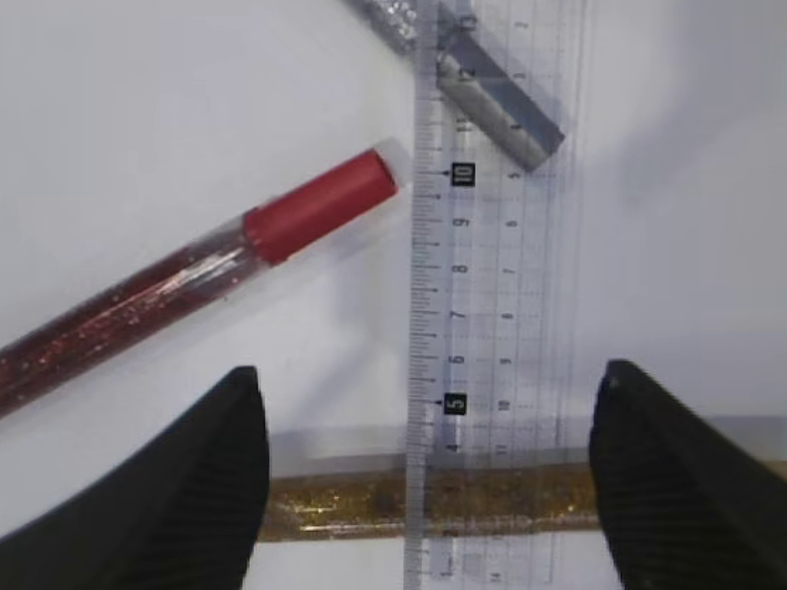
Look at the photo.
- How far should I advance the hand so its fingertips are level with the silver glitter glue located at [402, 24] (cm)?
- The silver glitter glue located at [402, 24]: 5cm.
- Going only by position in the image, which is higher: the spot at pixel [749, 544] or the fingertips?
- In the image, the fingertips appear higher than the spot at pixel [749, 544].
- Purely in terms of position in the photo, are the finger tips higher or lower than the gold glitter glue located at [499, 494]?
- In the photo, the finger tips appear higher than the gold glitter glue located at [499, 494].
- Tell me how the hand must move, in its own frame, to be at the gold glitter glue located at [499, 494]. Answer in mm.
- Measured from the fingertips in the gripper frame, the gold glitter glue located at [499, 494] lies 17mm right, 45mm down and 19mm forward.
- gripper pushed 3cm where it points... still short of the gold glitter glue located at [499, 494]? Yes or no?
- No
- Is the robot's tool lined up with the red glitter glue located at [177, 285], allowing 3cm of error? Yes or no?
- No
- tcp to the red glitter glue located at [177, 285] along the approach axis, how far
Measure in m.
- The red glitter glue located at [177, 285] is 0.04m ahead.
